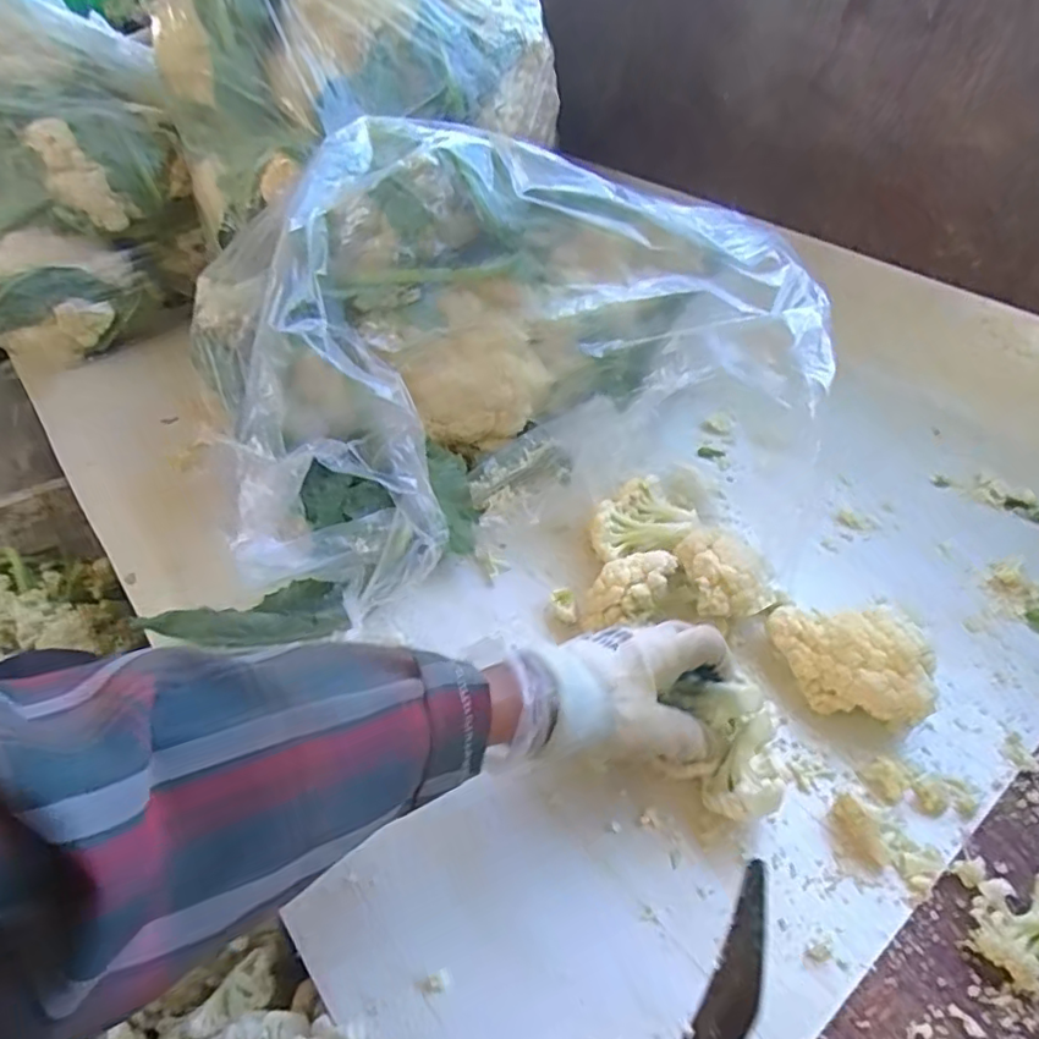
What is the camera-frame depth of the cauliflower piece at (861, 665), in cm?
52.2
